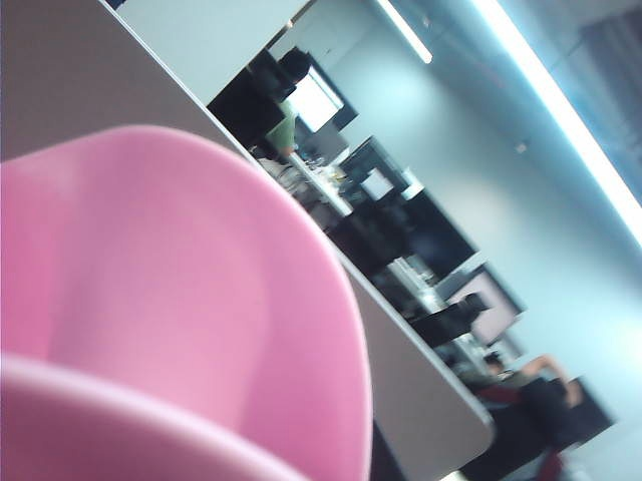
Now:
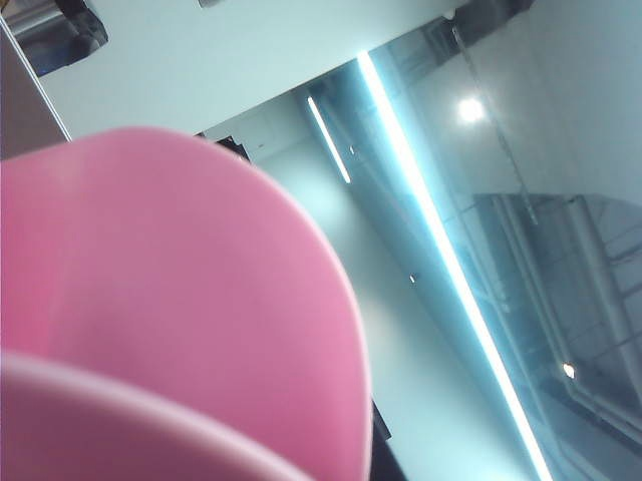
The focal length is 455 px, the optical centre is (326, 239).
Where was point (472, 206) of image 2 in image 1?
[580, 44]
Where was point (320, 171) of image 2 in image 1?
[395, 59]
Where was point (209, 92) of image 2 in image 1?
[262, 0]
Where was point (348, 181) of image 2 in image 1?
[428, 61]
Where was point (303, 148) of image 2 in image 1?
[372, 39]
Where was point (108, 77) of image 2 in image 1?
[166, 17]
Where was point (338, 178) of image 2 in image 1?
[417, 61]
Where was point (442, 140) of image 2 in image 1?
out of view
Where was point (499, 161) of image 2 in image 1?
out of view
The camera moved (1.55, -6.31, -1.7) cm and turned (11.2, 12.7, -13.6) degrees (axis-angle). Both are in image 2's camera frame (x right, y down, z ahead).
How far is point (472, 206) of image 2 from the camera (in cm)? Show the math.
In image 1: (580, 44)
Lens distortion: small
Without the rotation = (580, 44) rotated by (-11.2, -12.7, 13.6) degrees = (475, 199)
Parallax in y = 199 - 206 = -7 px, too small to triangulate
Depth ~ 390.6 cm
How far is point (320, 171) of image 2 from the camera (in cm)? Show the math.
In image 1: (395, 59)
Lens distortion: small
Without the rotation = (395, 59) rotated by (-11.2, -12.7, 13.6) degrees = (321, 165)
Parallax in y = 165 - 171 = -6 px, too small to triangulate
Depth ~ 537.4 cm
